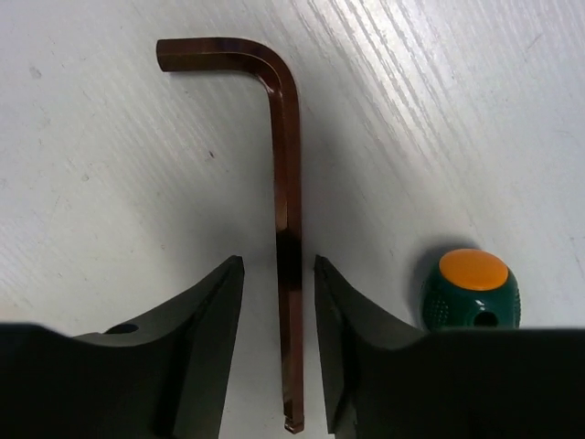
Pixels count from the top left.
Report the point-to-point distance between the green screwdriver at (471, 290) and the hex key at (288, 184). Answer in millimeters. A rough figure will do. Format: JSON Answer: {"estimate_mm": 72}
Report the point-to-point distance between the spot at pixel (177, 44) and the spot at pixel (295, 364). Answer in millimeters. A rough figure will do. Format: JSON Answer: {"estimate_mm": 139}
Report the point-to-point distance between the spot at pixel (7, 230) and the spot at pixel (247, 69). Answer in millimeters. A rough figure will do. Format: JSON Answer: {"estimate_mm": 127}
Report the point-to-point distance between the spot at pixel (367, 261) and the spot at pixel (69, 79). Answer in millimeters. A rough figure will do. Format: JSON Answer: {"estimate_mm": 132}
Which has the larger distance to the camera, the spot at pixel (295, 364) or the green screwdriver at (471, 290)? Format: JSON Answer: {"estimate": "spot at pixel (295, 364)"}
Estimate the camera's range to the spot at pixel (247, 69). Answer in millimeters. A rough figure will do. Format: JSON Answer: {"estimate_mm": 119}
